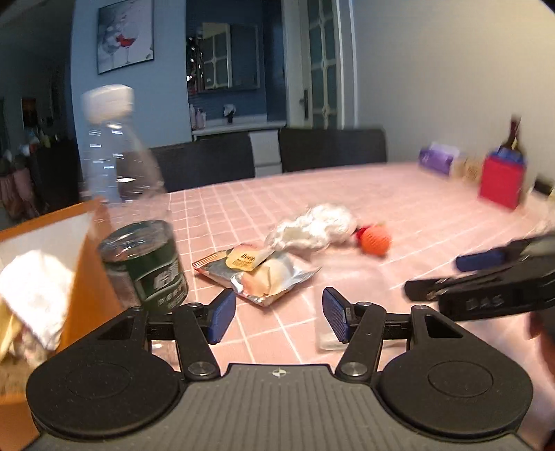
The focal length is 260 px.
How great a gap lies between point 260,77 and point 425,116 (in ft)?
6.258

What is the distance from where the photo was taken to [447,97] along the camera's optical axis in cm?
72.0

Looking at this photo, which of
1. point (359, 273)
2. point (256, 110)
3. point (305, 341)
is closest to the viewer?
point (305, 341)

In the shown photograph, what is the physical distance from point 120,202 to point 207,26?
2605 millimetres

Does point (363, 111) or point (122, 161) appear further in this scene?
point (363, 111)

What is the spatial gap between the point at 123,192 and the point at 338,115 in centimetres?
142.2

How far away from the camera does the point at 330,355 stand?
8.26 inches

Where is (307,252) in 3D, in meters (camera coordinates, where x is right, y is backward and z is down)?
(0.031, -0.354, 0.028)

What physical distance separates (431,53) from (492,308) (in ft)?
3.429

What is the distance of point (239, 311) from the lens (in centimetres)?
26.4

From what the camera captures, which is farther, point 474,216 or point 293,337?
point 474,216

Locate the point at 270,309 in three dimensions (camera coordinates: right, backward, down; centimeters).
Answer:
(-1.5, -26.7, 8.3)

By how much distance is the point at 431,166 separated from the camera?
2.538 feet

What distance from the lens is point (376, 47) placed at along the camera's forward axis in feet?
3.099

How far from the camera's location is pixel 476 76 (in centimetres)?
57.0

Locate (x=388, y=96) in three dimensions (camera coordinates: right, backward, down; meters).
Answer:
(0.476, -1.003, -0.623)

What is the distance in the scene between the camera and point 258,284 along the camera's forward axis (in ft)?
0.914

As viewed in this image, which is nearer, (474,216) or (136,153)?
(136,153)

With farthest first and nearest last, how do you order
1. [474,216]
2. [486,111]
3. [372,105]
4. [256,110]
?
[256,110], [372,105], [486,111], [474,216]

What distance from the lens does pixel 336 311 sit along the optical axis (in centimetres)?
12.2

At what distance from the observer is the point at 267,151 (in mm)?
2024

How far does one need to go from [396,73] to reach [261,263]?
3.564 ft

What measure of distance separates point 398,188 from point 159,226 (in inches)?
23.98
